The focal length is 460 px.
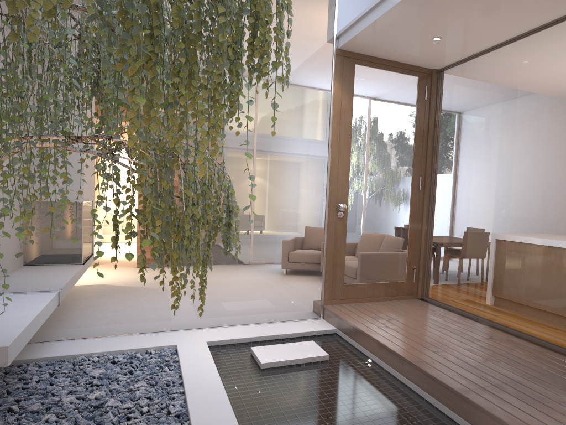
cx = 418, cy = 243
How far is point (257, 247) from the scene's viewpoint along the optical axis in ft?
13.9

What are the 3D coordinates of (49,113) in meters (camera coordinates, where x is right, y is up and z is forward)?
(-1.13, 0.40, 1.43)

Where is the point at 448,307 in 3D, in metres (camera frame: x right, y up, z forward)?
(0.36, -0.64, 4.69)

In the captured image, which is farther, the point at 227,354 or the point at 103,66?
the point at 227,354

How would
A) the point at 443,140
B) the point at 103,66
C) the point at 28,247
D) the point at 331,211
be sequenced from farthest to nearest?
the point at 443,140
the point at 331,211
the point at 28,247
the point at 103,66

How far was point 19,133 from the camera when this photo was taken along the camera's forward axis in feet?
4.34

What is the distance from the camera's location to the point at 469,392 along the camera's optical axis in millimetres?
2590

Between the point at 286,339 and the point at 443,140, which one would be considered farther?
the point at 443,140

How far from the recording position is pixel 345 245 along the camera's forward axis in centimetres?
464

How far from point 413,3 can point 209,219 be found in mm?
2182

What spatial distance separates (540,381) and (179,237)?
2138 millimetres

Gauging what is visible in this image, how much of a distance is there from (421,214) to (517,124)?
5.08 feet

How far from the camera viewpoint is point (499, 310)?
4.03 meters

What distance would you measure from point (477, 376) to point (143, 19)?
2.42 meters

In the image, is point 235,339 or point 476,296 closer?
point 235,339

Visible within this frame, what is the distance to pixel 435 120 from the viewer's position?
495 cm

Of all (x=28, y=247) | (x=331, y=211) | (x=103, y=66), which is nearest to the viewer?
(x=103, y=66)

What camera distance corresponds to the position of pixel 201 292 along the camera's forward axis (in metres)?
2.18

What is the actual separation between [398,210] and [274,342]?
183 centimetres

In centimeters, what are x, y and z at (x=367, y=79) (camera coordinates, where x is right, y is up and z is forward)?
(-49, 162, 459)

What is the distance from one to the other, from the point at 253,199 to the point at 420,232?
11.1ft

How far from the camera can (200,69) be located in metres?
1.71

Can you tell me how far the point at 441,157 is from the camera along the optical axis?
4.86m
